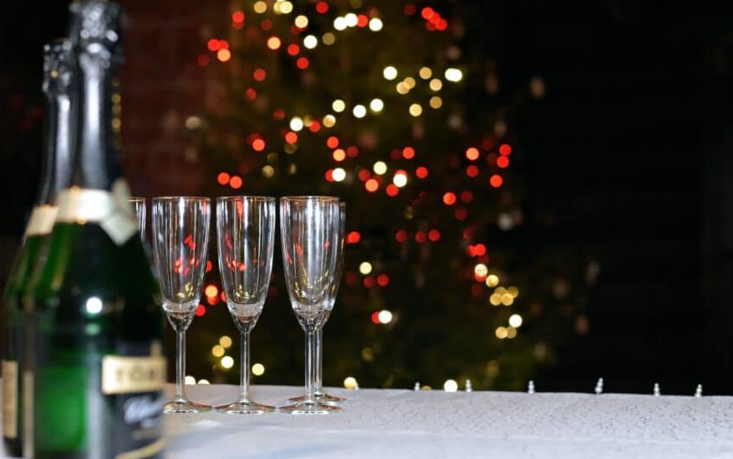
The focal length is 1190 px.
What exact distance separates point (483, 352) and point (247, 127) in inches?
34.9

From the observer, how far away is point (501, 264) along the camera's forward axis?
3289 millimetres

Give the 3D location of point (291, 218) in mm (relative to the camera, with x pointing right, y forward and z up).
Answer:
(-64, 1031, 9)

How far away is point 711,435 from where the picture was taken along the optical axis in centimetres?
91

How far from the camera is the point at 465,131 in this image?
336 cm

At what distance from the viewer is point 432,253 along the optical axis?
10.4 ft

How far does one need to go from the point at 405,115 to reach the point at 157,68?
3.22 ft

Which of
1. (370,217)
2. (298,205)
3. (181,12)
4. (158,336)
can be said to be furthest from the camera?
(181,12)

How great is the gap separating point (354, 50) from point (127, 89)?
3.02 ft

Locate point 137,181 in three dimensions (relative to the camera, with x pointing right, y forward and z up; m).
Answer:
(-0.72, 3.74, 0.15)

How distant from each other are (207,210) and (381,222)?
2.10m

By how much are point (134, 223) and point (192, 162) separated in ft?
9.76

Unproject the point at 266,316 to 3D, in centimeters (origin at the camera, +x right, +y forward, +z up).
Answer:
(-26, 312, -23)

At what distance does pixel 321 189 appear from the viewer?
3.13 meters

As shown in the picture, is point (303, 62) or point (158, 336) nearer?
point (158, 336)

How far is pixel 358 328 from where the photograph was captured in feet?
10.1

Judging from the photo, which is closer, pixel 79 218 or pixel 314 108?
pixel 79 218

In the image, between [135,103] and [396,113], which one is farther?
[135,103]

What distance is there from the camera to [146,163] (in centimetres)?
376

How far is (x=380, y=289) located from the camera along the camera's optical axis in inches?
123

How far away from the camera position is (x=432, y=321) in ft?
10.3

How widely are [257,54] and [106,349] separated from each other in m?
2.81

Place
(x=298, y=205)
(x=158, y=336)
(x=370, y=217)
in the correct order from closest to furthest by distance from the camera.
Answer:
1. (x=158, y=336)
2. (x=298, y=205)
3. (x=370, y=217)
